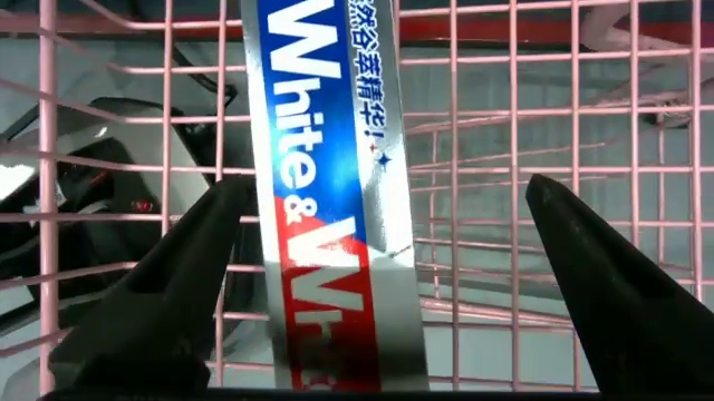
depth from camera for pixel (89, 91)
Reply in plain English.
The depth is 886 mm.

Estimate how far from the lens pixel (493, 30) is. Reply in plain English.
Its depth is about 639 mm.

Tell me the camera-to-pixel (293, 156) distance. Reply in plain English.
Somewhere near 102 mm.

